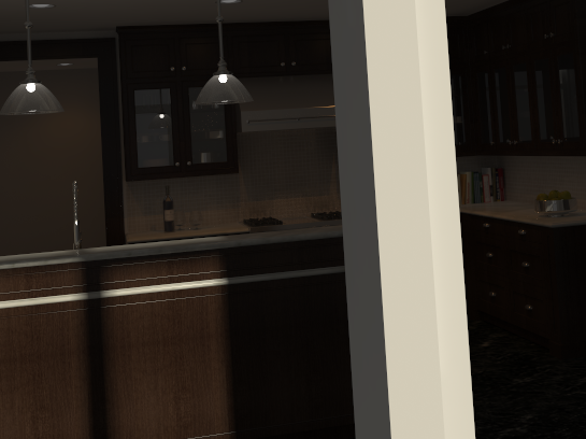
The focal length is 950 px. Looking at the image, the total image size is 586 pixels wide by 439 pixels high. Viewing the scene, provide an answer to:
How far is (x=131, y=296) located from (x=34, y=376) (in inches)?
22.4

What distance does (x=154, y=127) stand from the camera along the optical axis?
7.80 m

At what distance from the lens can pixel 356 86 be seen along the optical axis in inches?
43.9

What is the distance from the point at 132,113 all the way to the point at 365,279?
6.81m

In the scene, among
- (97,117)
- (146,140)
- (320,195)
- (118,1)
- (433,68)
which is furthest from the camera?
(97,117)

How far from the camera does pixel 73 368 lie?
4.85 meters

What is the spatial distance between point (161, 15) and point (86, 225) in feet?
15.8

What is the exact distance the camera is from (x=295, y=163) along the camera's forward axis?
27.4 feet

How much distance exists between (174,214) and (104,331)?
3130mm

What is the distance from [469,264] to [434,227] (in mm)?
6966

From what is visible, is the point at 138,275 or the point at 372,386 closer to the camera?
the point at 372,386

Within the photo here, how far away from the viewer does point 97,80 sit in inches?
449

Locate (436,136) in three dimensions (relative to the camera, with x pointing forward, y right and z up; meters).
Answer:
(1.16, 0.18, 0.10)

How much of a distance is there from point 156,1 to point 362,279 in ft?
18.5

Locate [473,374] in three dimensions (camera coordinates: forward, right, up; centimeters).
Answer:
(626, 117, -99)

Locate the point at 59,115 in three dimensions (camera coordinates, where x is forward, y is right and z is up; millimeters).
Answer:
(11361, -2735, 1229)

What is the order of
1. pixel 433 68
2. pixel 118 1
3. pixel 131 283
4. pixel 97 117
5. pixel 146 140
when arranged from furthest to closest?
1. pixel 97 117
2. pixel 146 140
3. pixel 118 1
4. pixel 131 283
5. pixel 433 68

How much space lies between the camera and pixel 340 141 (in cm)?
121

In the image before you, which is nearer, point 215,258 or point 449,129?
point 449,129

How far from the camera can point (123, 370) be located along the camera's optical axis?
489 cm

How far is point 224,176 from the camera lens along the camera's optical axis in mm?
8229

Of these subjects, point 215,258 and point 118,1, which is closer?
point 215,258

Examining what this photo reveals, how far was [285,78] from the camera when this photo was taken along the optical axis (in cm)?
795
